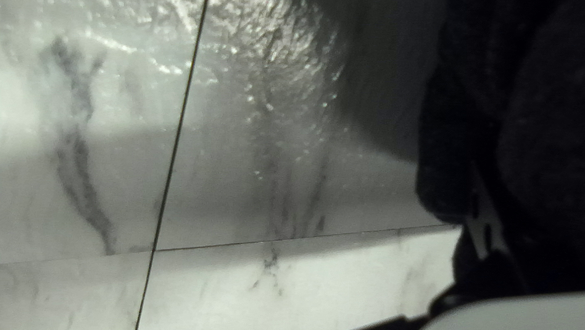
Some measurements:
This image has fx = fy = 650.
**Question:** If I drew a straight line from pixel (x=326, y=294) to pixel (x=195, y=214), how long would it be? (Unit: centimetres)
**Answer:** around 7cm

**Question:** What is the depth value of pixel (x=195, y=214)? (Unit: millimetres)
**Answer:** around 191mm

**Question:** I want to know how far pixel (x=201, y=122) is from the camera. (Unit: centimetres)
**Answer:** around 17cm

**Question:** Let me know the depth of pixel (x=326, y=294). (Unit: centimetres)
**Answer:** around 24cm

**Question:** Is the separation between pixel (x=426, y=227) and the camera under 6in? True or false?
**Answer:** false

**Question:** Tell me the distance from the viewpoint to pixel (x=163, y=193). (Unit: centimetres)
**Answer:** around 18cm

